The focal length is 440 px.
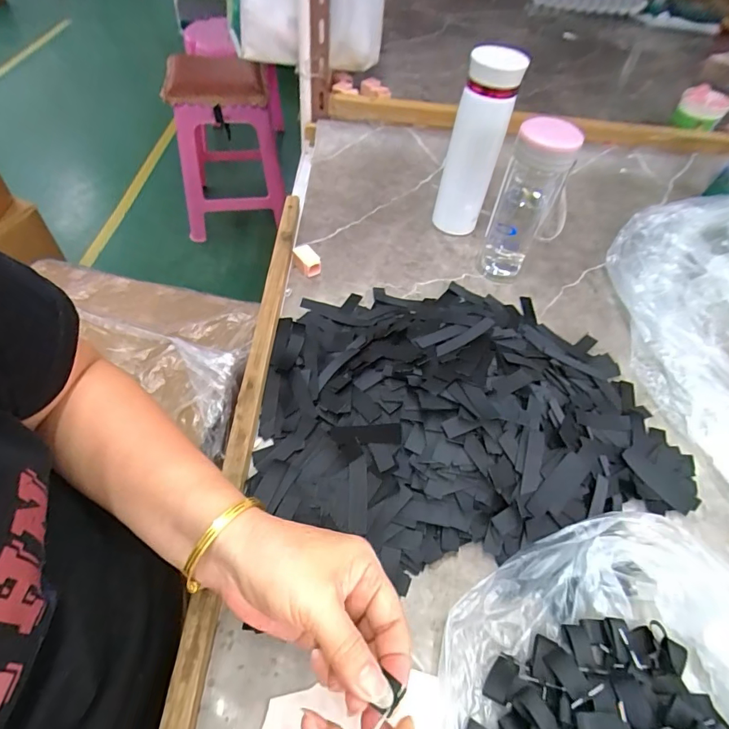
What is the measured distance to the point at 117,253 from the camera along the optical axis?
1.752 metres

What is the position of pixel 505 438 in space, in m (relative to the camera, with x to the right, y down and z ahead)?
(0.119, 0.062, 0.372)

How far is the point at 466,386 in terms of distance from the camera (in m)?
0.383

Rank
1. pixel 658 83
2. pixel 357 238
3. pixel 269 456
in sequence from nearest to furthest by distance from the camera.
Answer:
pixel 269 456
pixel 357 238
pixel 658 83

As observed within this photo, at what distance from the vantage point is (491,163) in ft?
1.956

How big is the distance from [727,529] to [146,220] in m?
1.837

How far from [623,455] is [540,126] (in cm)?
35.2

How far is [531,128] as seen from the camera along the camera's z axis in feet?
1.538

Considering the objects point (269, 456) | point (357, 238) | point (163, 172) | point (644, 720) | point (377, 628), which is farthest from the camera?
point (163, 172)

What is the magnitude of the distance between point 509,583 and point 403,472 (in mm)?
113

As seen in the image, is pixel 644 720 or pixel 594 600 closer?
pixel 644 720

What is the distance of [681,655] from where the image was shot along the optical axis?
1.094 ft

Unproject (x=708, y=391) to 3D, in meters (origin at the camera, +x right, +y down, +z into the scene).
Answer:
(0.366, 0.029, 0.470)

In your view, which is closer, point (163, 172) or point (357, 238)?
point (357, 238)

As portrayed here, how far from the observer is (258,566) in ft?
0.751

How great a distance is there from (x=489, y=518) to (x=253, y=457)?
21.7cm

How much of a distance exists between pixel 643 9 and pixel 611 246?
123.6 centimetres

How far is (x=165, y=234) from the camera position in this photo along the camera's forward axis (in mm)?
1643

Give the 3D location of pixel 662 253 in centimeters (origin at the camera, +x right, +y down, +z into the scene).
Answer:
(41.4, -15.4, 61.5)

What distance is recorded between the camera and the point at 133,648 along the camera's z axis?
0.975 feet

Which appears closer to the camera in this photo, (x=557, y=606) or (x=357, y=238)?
(x=557, y=606)

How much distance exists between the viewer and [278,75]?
165.4cm

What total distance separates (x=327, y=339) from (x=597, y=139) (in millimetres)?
681
